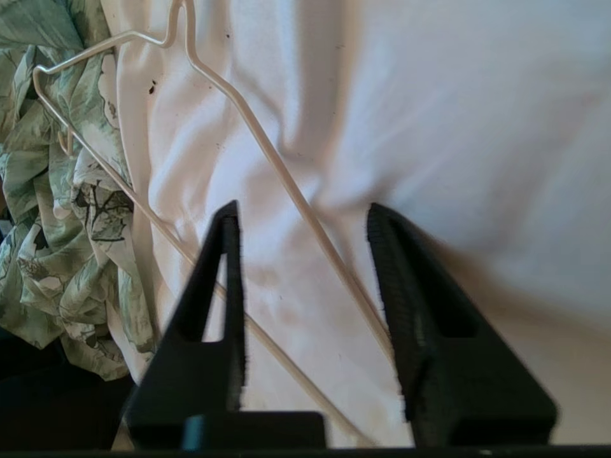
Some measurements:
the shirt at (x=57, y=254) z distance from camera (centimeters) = 33.7
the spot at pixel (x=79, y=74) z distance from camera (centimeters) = 23.5
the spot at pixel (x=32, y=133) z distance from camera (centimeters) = 31.5
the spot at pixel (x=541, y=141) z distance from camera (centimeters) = 8.2
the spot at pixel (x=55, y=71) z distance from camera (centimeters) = 27.2
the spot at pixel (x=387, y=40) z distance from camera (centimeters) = 9.9
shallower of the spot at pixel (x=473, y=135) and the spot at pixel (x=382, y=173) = spot at pixel (x=473, y=135)
